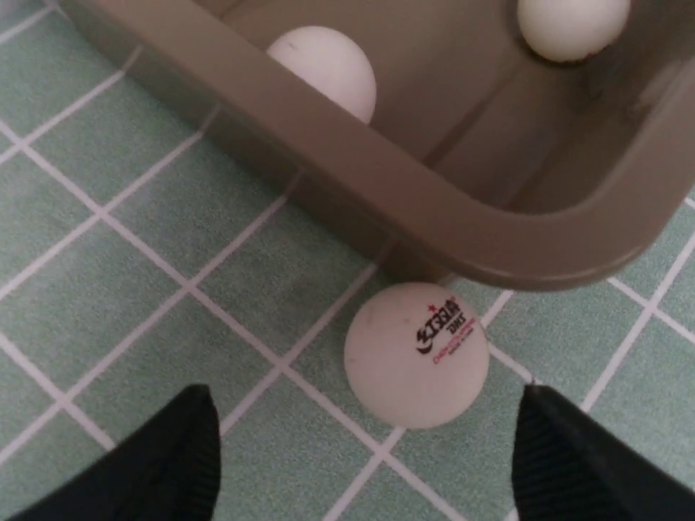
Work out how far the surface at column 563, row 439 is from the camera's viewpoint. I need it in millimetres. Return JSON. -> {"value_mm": 94}
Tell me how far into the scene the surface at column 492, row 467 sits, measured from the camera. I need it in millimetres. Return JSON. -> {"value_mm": 193}
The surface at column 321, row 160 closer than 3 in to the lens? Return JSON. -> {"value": false}
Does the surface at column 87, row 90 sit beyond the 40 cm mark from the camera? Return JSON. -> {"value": false}
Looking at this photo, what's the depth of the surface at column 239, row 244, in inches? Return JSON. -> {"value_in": 8.7}
